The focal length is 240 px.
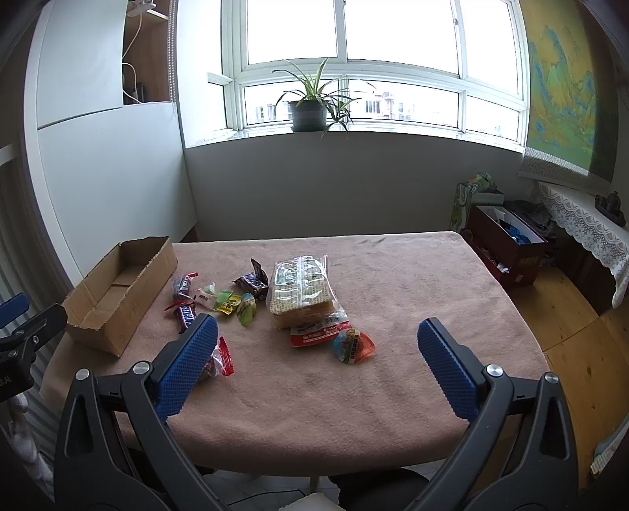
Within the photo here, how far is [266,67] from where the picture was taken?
120.6 centimetres

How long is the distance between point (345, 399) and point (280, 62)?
1675 millimetres

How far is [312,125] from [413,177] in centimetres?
43.5

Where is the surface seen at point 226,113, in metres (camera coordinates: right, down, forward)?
(-0.580, -0.878, 1.324)

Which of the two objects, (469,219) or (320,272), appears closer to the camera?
(320,272)

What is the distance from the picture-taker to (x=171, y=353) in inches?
2.89

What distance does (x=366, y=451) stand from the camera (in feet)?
0.548

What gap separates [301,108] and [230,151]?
0.308 metres

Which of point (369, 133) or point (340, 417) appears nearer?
point (340, 417)

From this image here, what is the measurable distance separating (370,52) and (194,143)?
126.4 centimetres

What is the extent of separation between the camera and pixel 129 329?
274mm

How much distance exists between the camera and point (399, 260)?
0.431 m

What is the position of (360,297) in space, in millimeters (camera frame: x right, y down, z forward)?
(67, 73, 357)

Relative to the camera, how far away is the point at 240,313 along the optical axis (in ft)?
1.083

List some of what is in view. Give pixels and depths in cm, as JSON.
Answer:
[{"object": "red-white packet", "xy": [319, 334], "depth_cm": 29.1}]

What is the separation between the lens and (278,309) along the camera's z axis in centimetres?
29.2

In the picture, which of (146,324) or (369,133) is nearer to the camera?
(146,324)

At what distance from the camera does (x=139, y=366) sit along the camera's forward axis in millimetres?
62
